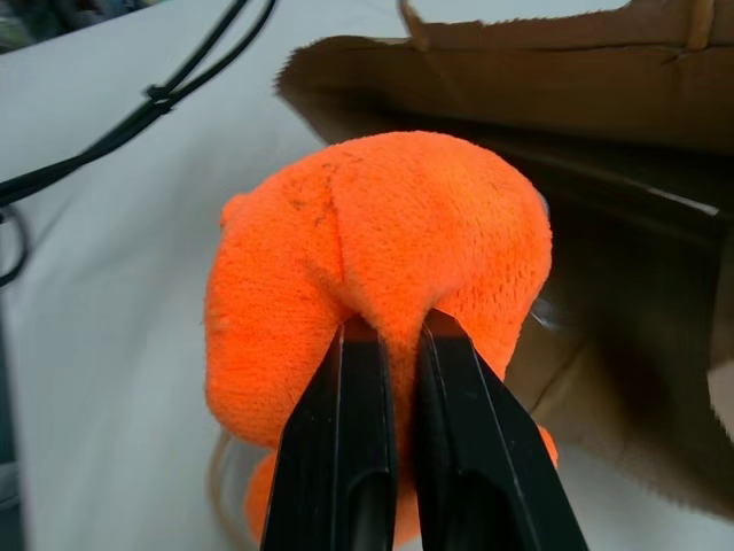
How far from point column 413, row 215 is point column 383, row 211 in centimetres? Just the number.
0.6
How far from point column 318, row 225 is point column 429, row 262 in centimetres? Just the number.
2.4
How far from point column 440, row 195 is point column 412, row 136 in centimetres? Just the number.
2.3
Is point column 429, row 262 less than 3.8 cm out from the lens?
No
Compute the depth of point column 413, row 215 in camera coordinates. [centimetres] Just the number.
8.8
